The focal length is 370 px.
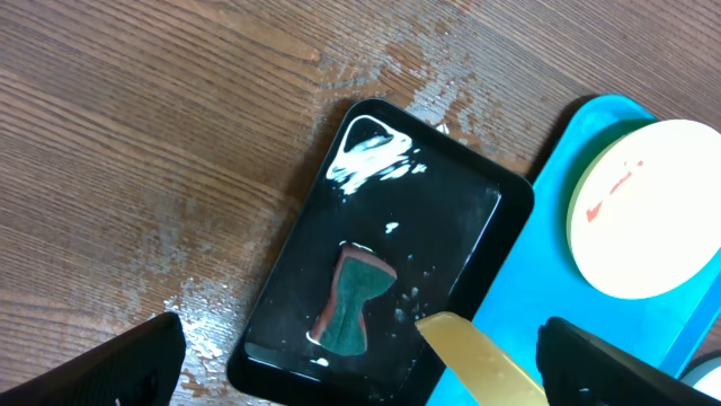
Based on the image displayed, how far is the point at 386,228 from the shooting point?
34.3cm

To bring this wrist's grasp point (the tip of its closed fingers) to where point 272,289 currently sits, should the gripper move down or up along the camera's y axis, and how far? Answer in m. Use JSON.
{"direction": "down", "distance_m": 0.044}

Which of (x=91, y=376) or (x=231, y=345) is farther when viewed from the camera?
(x=231, y=345)

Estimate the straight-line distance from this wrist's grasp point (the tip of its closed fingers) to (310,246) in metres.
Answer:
0.24

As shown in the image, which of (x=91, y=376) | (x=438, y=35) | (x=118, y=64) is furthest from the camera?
(x=438, y=35)

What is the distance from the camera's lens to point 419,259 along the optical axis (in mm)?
355

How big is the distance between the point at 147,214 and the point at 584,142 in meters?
0.41

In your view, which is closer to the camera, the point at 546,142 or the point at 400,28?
the point at 400,28

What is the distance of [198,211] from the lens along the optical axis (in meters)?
0.31

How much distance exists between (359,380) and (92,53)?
369mm

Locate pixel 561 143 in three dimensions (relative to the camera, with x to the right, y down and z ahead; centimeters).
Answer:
(19.4, -5.8, 35.3)

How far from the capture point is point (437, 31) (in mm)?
320

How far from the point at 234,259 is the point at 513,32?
32.5cm

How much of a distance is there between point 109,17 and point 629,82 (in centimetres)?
46.8

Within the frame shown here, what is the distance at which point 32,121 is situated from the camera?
0.28 m

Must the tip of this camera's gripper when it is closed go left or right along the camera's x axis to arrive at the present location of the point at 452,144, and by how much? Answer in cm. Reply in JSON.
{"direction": "right", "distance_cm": 8.1}

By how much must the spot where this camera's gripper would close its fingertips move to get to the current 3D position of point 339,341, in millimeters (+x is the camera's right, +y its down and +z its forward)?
(-19, 90, 236)

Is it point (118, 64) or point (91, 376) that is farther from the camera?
point (118, 64)

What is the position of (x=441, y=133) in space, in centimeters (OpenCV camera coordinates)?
(6.8, -6.0, 31.6)

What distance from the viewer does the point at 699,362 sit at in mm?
454

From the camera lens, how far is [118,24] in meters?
0.28

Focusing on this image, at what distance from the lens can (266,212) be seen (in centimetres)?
32.3

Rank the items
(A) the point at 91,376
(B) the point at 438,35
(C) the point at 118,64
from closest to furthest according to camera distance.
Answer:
(A) the point at 91,376 → (C) the point at 118,64 → (B) the point at 438,35

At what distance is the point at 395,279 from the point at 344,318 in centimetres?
6.4

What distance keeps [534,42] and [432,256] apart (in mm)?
222

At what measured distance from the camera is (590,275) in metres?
0.39

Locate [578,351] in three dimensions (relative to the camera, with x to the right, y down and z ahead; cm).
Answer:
(4.7, 3.2, 7.8)
